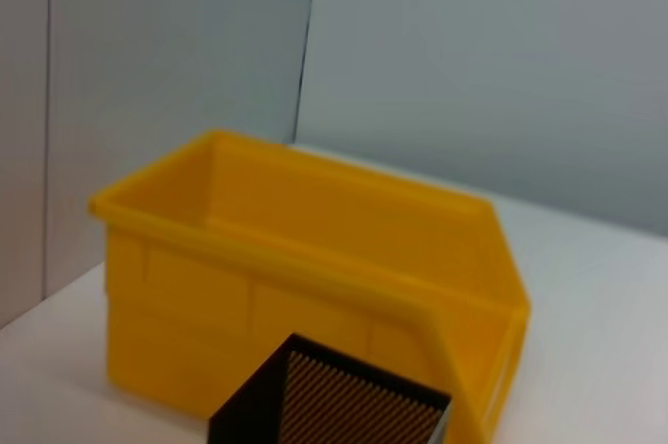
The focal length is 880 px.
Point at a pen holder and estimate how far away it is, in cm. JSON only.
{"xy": [326, 425], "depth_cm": 38.2}
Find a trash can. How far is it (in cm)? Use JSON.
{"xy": [296, 280], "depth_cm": 42.0}
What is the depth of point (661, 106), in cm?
85.5
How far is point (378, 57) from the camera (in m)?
0.90
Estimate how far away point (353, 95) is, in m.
0.92
